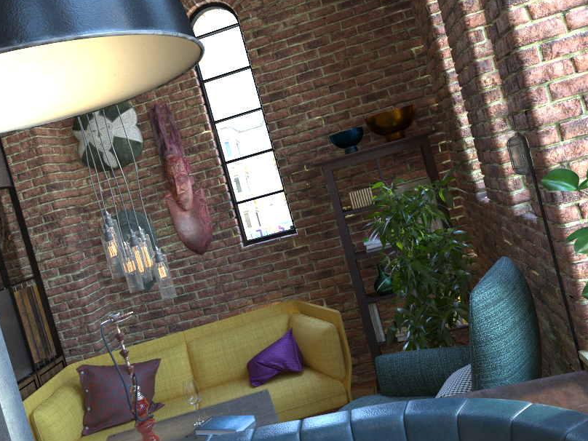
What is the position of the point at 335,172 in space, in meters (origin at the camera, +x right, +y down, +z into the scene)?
(0.28, -0.33, 4.54)

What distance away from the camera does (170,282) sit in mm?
3174

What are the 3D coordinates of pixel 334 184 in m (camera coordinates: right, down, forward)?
(0.26, -0.23, 4.21)

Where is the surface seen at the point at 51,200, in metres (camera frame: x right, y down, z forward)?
(-1.72, -0.14, 4.41)

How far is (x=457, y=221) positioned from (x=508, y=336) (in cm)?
228

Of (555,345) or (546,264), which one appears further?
(555,345)

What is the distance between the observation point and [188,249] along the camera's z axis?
4716 mm

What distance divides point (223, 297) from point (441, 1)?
2.56 metres

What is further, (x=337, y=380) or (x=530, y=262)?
(x=337, y=380)

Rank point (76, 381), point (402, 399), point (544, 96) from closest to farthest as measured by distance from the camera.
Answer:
point (544, 96) → point (402, 399) → point (76, 381)

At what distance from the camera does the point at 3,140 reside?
4.40 m

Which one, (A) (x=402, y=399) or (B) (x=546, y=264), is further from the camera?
(A) (x=402, y=399)

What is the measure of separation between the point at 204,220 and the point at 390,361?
6.53 feet

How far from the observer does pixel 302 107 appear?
4.52m

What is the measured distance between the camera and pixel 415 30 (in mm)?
4389

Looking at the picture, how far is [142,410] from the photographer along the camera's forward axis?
3104mm

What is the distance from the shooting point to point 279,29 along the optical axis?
448 centimetres

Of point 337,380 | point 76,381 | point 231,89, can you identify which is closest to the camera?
point 337,380

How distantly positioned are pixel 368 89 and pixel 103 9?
152 inches

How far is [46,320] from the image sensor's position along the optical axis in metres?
4.50

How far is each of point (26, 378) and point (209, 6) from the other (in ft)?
9.36

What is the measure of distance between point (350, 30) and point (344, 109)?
0.54m

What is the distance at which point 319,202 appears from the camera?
4577mm
